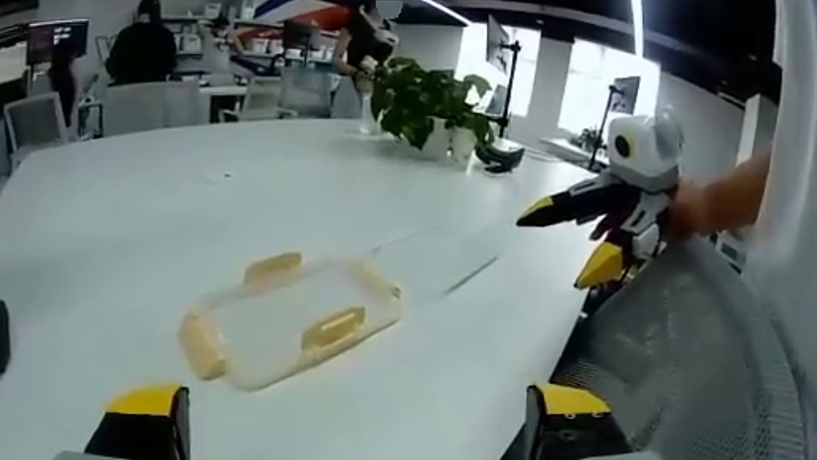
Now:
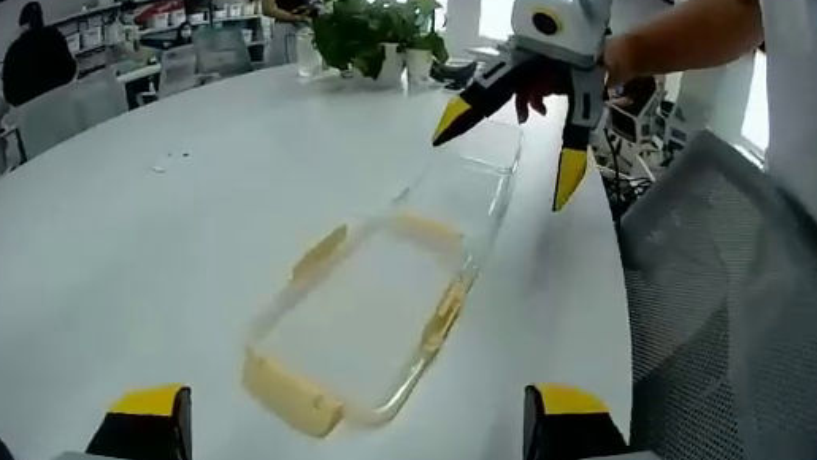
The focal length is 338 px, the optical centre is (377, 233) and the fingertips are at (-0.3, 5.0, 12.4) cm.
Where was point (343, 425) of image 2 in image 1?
[222, 379]
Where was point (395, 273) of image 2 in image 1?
[325, 301]
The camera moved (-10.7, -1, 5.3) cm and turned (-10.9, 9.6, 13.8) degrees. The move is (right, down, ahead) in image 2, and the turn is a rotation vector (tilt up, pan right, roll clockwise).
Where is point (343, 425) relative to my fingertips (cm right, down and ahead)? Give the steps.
Same point in image 1: (222, 379)
Lens distortion: too large to triangulate
Depth ~ 16.1 cm
Right of the camera ~ -1.8 cm
Down from the camera ~ 10.4 cm
Offset = (right, down, depth) - fingertips = (-1.8, 10.4, 16.1) - (-0.3, 5.0, 12.4) = (-1.5, 5.4, 3.7) cm
Between the fingers? no
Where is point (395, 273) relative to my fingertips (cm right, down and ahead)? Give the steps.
Same point in image 1: (325, 301)
Lens distortion: small
Corrected for the turn = (325, 301) rotated by (10.9, -9.6, -13.8) degrees = (278, 255)
Shift in x = 278 - 395 = -117 px
Pixels from centre = 278 - 377 = -99 px
Depth = (focal length * move right - pixels from centre * move ahead) / shift = (338 * (-10.7) - (-99) * 5.3) / (-117) = (-3616.6 - (-524.7)) / (-117) = -3091.9 / (-117) = 26.4 cm
Right of the camera = (x - centre x) * depth / focal length = (395 - 377) * 26.4 / 338 = 1.4 cm
Down from the camera = (y - centre y) * depth / focal length = (273 - 233) * 26.4 / 338 = 3.1 cm
Offset = (right, down, depth) - fingertips = (1.4, 3.1, 26.4) - (-0.3, 5.0, 12.4) = (1.7, -1.9, 14.0) cm
Between the fingers? no
